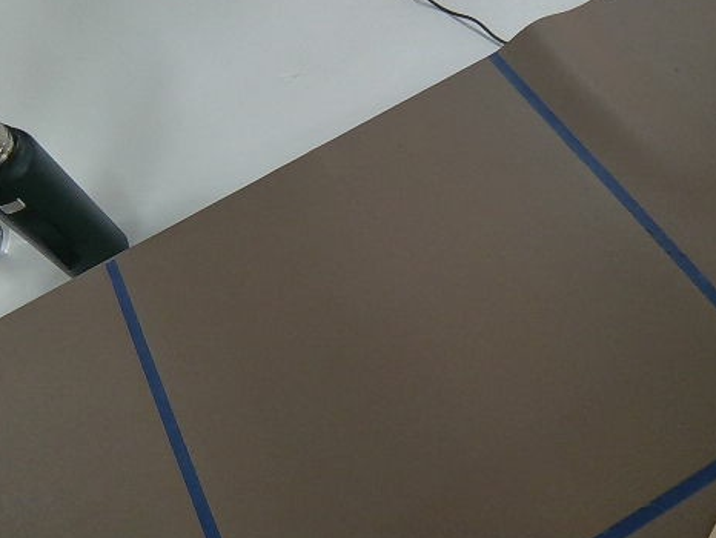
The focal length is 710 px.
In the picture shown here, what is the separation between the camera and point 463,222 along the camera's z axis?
59.0 cm

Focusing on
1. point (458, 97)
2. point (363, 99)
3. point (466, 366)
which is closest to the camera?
point (466, 366)

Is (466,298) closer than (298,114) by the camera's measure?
Yes

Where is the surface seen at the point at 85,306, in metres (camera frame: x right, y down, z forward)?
(-0.234, 0.032, 0.624)

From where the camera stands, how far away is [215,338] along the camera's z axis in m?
0.58

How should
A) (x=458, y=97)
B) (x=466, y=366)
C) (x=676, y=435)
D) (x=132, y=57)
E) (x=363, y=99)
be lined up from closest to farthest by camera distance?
1. (x=676, y=435)
2. (x=466, y=366)
3. (x=458, y=97)
4. (x=363, y=99)
5. (x=132, y=57)

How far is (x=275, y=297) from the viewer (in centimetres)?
59.1

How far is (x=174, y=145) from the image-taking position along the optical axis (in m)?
0.83

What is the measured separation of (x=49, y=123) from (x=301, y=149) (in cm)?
32.8

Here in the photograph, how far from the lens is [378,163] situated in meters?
0.63

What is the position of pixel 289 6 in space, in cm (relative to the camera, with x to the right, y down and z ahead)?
(-8.6, -33.2, 90.2)

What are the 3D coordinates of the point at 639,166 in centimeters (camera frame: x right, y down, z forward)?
(23.3, -8.4, 58.1)

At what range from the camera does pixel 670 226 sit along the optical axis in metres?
0.55

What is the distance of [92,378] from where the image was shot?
23.19 inches

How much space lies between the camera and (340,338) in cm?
56.3

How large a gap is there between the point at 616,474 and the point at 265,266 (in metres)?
0.32

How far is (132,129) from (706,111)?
2.027 feet

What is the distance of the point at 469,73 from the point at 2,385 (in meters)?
0.49

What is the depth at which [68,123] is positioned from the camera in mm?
873

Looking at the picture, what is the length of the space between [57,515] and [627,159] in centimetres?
52.7

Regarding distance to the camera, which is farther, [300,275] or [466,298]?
[300,275]

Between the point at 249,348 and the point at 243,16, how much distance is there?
0.51 m
